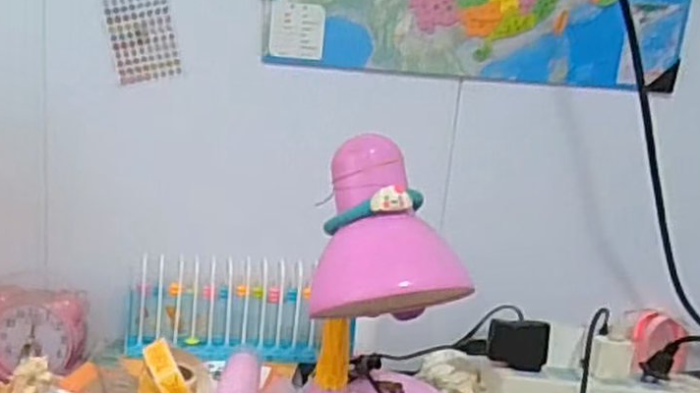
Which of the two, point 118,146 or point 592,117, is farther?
point 592,117

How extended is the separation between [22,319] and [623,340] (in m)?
0.58

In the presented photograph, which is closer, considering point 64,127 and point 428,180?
point 64,127

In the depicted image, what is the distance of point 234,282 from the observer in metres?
0.71

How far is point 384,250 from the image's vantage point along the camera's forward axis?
485mm

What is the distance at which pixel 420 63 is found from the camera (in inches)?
29.33

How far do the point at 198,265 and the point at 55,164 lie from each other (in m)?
0.17

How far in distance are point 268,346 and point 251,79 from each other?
0.26m

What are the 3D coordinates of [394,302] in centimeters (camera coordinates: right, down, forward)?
(2.9, 7.2, 49.6)

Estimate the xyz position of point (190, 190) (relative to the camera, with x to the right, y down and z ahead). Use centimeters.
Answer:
(-15.9, -0.6, 72.1)

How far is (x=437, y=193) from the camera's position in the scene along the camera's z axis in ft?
2.53

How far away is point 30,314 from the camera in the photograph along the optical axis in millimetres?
664

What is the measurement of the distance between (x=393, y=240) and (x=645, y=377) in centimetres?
39.5

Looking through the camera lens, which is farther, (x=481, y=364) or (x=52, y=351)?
(x=481, y=364)

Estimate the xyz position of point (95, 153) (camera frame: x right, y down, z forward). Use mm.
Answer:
(-249, -42, 704)

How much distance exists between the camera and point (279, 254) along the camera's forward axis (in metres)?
0.72

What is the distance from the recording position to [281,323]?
71.7 cm

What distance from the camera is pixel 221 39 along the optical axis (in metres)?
0.71

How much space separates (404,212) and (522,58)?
33.2 centimetres

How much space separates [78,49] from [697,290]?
40.38 inches

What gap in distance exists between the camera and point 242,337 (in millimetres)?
706
